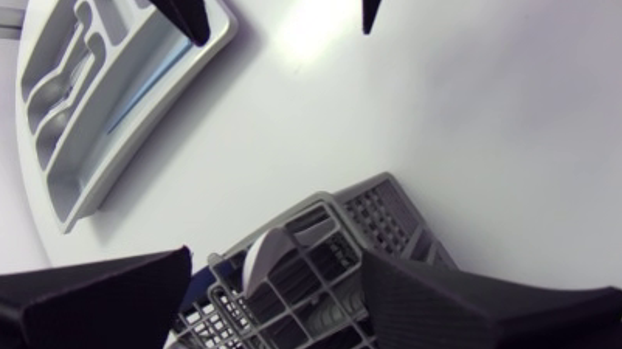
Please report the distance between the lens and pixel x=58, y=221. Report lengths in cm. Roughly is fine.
38 cm

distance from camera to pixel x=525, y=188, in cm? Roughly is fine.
21 cm

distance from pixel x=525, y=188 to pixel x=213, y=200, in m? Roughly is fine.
0.27 m

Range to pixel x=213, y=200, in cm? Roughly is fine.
33 cm

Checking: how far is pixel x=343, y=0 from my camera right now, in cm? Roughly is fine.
25 cm

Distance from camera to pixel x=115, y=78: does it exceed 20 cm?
Yes

